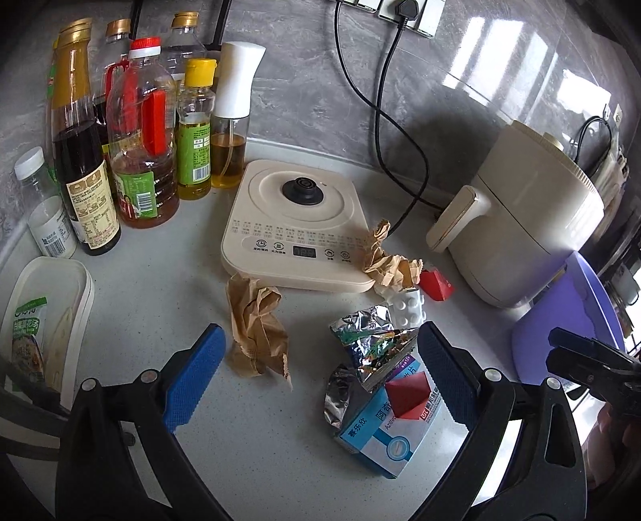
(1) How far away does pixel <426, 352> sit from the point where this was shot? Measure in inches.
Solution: 3.9 inches
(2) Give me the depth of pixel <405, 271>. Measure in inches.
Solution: 9.9 inches
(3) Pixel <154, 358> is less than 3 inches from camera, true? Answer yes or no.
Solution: no
